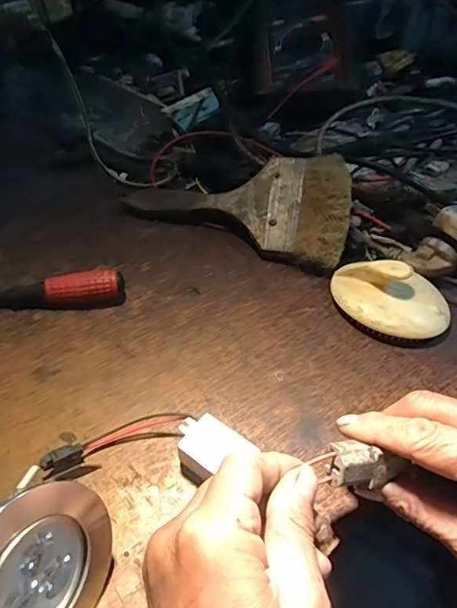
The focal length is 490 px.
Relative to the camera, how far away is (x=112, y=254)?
1.382 ft

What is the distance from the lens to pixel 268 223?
42.9cm

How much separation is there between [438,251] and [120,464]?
0.301m

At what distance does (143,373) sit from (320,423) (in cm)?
12.6

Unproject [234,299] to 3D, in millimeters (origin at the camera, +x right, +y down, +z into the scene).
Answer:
(5, -4, 396)

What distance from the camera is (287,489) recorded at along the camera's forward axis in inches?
9.21

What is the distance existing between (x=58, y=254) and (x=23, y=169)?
0.148 meters

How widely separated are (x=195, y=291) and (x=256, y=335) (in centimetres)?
6.6

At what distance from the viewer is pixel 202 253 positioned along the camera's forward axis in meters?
0.433

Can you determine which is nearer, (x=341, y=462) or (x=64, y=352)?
(x=341, y=462)

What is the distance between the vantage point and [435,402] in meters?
0.263

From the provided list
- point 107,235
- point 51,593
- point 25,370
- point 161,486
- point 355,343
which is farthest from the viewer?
point 107,235

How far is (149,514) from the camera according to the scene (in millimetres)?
278

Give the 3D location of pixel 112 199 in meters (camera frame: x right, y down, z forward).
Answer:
(-0.113, -0.101, 0.474)

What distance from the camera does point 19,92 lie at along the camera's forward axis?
535 millimetres

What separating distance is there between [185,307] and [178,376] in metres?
0.066

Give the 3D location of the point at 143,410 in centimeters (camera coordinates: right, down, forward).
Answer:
(-5.6, 7.1, 32.3)

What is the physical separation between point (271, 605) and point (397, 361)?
0.220 metres

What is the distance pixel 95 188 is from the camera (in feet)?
1.590

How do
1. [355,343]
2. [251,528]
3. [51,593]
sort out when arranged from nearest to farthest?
[251,528] < [51,593] < [355,343]

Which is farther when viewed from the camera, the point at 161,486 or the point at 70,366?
the point at 70,366

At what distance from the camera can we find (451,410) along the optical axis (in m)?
0.257

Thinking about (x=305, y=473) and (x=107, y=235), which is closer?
(x=305, y=473)
